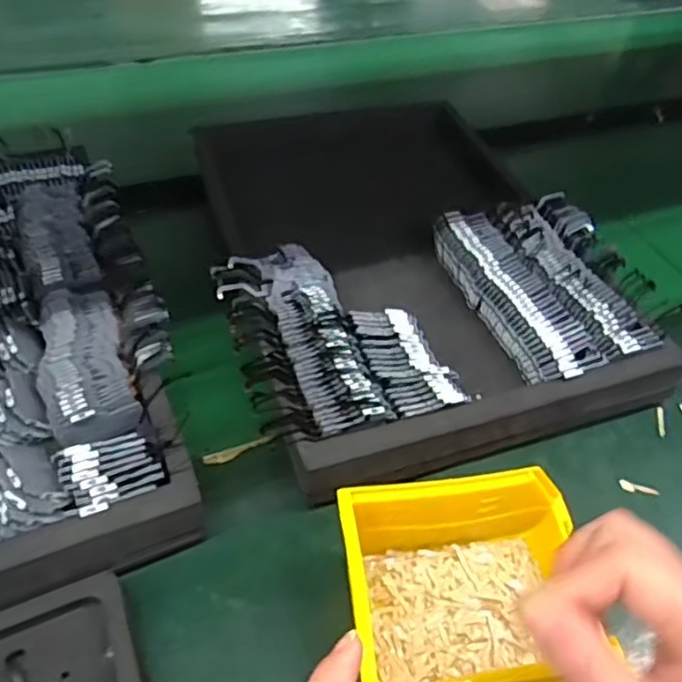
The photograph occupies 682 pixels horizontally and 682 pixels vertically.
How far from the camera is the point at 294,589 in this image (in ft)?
1.24

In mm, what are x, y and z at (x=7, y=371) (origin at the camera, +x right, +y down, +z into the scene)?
(-223, 20, 445)

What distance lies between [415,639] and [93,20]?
1.83 metres

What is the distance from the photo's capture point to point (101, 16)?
5.551 ft

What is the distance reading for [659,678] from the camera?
0.20m

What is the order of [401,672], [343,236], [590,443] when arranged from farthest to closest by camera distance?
[343,236] → [590,443] → [401,672]

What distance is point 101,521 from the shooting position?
1.167 ft

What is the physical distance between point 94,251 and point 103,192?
0.246ft

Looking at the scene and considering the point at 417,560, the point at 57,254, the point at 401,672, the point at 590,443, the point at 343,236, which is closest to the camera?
the point at 401,672

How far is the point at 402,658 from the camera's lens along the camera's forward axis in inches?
13.84

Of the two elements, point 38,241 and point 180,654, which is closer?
point 180,654

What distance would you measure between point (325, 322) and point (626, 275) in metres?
0.25

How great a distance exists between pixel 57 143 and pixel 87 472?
1.287 feet

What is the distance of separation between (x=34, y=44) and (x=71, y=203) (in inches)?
59.80

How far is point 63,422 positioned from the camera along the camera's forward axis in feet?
1.32

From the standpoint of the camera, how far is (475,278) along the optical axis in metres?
0.51

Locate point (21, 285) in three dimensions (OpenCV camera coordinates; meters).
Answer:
(-0.241, -0.043, 0.500)

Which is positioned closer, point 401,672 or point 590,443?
point 401,672

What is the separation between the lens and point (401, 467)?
1.330ft

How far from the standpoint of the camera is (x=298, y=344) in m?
0.45

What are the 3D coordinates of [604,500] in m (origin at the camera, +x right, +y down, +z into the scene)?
(0.182, 0.109, 0.424)

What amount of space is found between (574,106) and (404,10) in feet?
3.85

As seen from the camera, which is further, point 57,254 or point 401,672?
point 57,254
